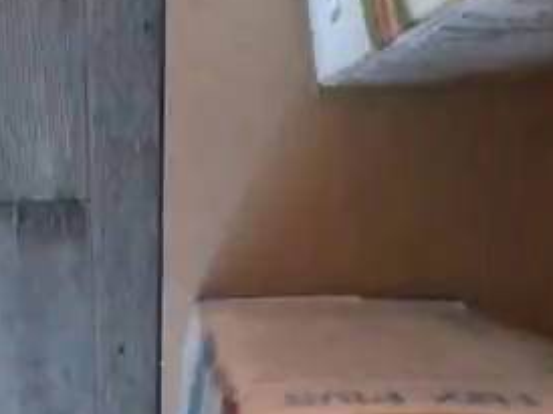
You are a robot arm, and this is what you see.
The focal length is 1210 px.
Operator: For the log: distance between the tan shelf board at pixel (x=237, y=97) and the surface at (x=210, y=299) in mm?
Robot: 50
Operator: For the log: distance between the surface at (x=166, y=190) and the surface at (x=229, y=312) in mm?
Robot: 47
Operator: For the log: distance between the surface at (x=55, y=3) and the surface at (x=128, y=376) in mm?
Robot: 118
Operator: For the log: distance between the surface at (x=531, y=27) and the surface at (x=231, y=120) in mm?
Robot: 121
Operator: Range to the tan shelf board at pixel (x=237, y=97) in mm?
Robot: 300
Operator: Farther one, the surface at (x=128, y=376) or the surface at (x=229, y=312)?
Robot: surface at (x=128, y=376)
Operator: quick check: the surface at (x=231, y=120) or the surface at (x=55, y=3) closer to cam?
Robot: surface at (x=231, y=120)
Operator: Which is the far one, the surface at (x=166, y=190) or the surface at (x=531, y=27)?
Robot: surface at (x=166, y=190)
